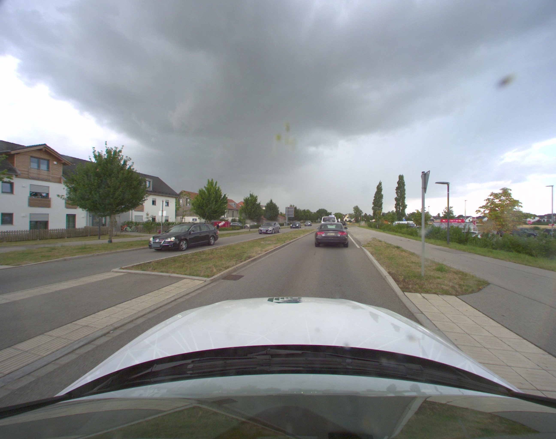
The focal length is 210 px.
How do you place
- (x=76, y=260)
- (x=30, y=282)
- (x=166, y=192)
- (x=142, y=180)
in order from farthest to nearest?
1. (x=166, y=192)
2. (x=142, y=180)
3. (x=76, y=260)
4. (x=30, y=282)

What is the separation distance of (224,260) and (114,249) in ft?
24.4

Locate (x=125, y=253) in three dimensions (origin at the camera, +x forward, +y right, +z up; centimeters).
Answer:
(1032, -775, -171)

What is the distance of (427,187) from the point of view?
5108 mm

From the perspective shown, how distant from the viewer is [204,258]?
8.01 metres

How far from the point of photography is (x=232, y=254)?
29.1 feet

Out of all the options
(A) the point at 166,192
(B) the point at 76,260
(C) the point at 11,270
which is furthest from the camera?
(A) the point at 166,192

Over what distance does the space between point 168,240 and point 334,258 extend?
809 centimetres

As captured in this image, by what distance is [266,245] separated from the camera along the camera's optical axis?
11794 mm

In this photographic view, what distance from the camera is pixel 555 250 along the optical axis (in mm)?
9828

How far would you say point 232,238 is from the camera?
1935cm

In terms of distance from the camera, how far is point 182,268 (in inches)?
251

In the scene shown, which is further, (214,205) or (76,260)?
(214,205)

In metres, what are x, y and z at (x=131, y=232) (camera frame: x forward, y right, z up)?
(27.87, -20.12, -1.86)

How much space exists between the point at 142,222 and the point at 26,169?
44.8 feet

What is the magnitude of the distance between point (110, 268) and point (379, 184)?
7675 cm

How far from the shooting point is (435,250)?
34.5 ft

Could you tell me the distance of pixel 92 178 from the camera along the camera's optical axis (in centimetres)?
1346

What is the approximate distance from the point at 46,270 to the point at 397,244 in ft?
53.6

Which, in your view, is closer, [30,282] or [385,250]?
[30,282]

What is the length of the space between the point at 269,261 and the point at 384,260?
4098 mm

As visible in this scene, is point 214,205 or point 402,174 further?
point 402,174

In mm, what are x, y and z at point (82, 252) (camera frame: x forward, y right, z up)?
(9813, -9386, -1611)
